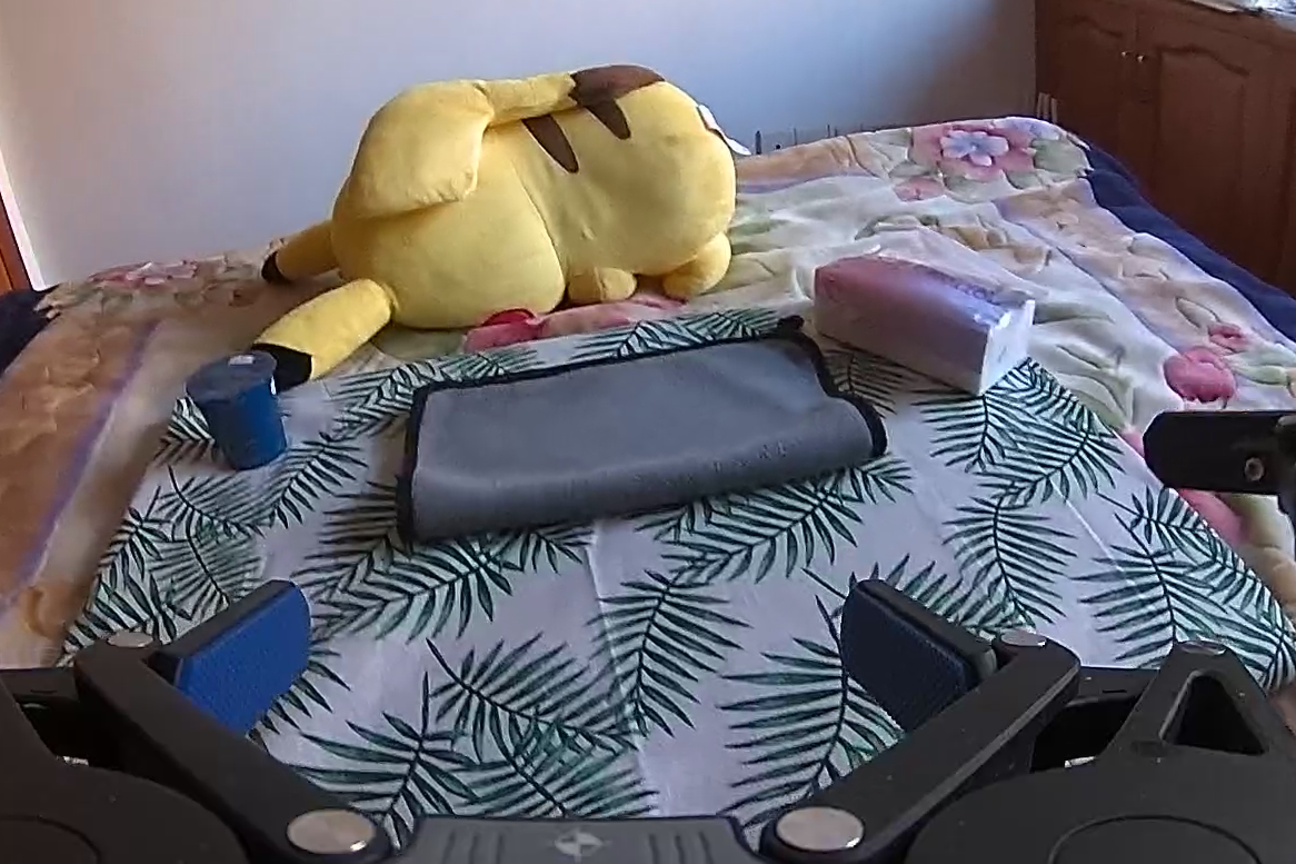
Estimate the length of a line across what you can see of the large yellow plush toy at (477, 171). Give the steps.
True size: about 21.3 cm
Edges: (458, 83), (508, 309)
Size in pixels = sqrt((508 - 458)^2 + (309 - 83)^2) = 231 px
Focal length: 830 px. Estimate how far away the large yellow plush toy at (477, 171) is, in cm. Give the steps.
Distance from the camera = focal length * true size / size in pixels = 830 * 21.3 / 231 = 76.5 cm
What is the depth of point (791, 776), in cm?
30.5
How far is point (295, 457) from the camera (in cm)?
56.6
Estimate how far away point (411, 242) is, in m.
0.696
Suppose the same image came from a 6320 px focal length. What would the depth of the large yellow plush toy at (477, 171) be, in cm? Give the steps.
Distance from the camera = focal length * true size / size in pixels = 6320 * 21.3 / 231 = 582.8 cm
